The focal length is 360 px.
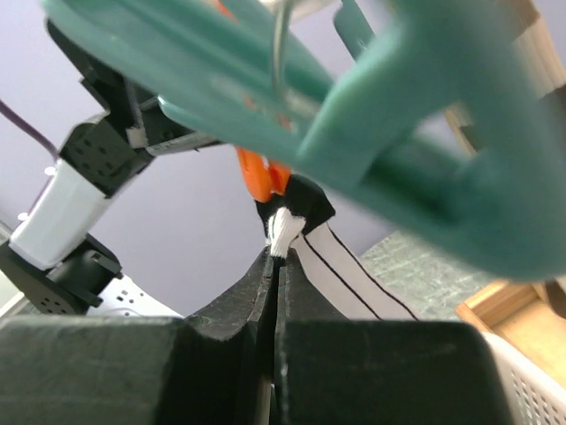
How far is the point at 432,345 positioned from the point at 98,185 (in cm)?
34.2

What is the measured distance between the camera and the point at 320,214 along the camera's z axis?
14.6cm

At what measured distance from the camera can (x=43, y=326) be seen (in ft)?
0.113

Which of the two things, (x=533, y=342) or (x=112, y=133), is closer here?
(x=112, y=133)

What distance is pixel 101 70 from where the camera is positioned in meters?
0.267

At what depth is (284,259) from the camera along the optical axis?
126 mm

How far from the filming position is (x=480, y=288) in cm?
51.2

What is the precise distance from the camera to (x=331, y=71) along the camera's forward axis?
2.232ft

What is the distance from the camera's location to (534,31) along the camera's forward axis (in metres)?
0.204

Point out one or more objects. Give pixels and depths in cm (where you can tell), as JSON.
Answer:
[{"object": "striped sock", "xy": [344, 272], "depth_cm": 15.7}, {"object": "teal peg", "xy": [376, 132]}]

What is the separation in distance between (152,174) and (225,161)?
14.5 centimetres

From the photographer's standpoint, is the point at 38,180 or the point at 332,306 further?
the point at 38,180

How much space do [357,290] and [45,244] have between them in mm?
382

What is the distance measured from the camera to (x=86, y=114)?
25.67 inches

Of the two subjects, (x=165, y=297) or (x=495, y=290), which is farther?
(x=165, y=297)

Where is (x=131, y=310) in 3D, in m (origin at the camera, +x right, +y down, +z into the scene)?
(-0.197, 0.127, 0.465)

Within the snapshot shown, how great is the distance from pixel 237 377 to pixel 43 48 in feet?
2.473

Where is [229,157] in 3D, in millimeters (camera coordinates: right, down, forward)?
(-106, -109, 709)
